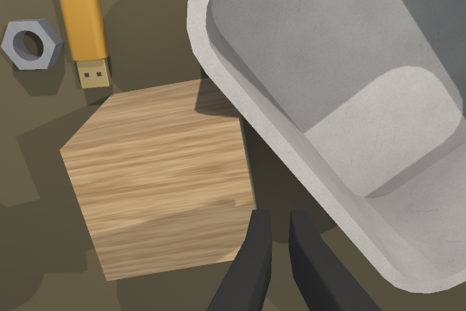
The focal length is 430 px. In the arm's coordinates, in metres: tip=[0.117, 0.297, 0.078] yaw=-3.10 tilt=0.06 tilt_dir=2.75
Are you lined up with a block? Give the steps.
Block: pixel (163, 179)
Where the gripper would land: (258, 135)
Offset right in the image ≈ -0.037 m
Offset up in the image ≈ 0.010 m, ignoring height (the point only appears below the landing spot because of the viewpoint)
Image right, in the arm's axes = (cos(yaw), sin(yaw)) = (cos(-3.10), sin(-3.10)) = (-0.999, -0.042)
Image up, in the arm's axes = (-sin(yaw), cos(yaw)) = (0.042, -0.999)
Move = offset right · image right + offset up · image up = -0.037 · (-0.999, -0.042) + 0.010 · (0.042, -0.999) = (0.037, -0.008) m
New position = tip + move = (0.117, 0.297) + (0.037, -0.008) = (0.154, 0.289) m
Length of the move = √(0.037² + (-0.008)²) = 0.038 m
Lined up (within 0.02 m)? 0.038 ≥ 0.02, so no
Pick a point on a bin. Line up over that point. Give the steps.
Bin: pixel (385, 119)
Where the gripper would land: (258, 135)
Offset right in the image ≈ 0.059 m
Offset up in the image ≈ 0.008 m
Image right, in the arm's axes = (cos(yaw), sin(yaw)) = (cos(-3.10), sin(-3.10)) = (-0.999, -0.042)
Image up, in the arm's axes = (-sin(yaw), cos(yaw)) = (0.042, -0.999)
Move = offset right · image right + offset up · image up = 0.059 · (-0.999, -0.042) + 0.008 · (0.042, -0.999) = (-0.059, -0.010) m
New position = tip + move = (0.117, 0.297) + (-0.059, -0.010) = (0.058, 0.287) m
Length of the move = √((-0.059)² + (-0.010)²) = 0.060 m
Lined up before the move (within 0.02 m)? 0.060 ≥ 0.02, so no
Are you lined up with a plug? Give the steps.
Plug: pixel (87, 41)
Where the gripper would land: (258, 135)
Offset right in the image ≈ -0.072 m
Offset up in the image ≈ 0.045 m
Image right, in the arm's axes = (cos(yaw), sin(yaw)) = (cos(-3.10), sin(-3.10)) = (-0.999, -0.042)
Image up, in the arm's axes = (-sin(yaw), cos(yaw)) = (0.042, -0.999)
Move = offset right · image right + offset up · image up = -0.072 · (-0.999, -0.042) + 0.045 · (0.042, -0.999) = (0.074, -0.042) m
New position = tip + move = (0.117, 0.297) + (0.074, -0.042) = (0.191, 0.255) m
Length of the move = √(0.074² + (-0.042)²) = 0.085 m
Lined up (within 0.02 m)? 0.085 ≥ 0.02, so no
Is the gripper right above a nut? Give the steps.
Nut: pixel (20, 50)
Where the gripper would land: (258, 135)
Offset right in the image ≈ -0.101 m
Offset up in the image ≈ 0.041 m
Image right, in the arm's axes = (cos(yaw), sin(yaw)) = (cos(-3.10), sin(-3.10)) = (-0.999, -0.042)
Image up, in the arm's axes = (-sin(yaw), cos(yaw)) = (0.042, -0.999)
Move = offset right · image right + offset up · image up = -0.101 · (-0.999, -0.042) + 0.041 · (0.042, -0.999) = (0.103, -0.037) m
New position = tip + move = (0.117, 0.297) + (0.103, -0.037) = (0.220, 0.260) m
Length of the move = √(0.103² + (-0.037)²) = 0.109 m
Lined up (within 0.02 m)? 0.109 ≥ 0.02, so no
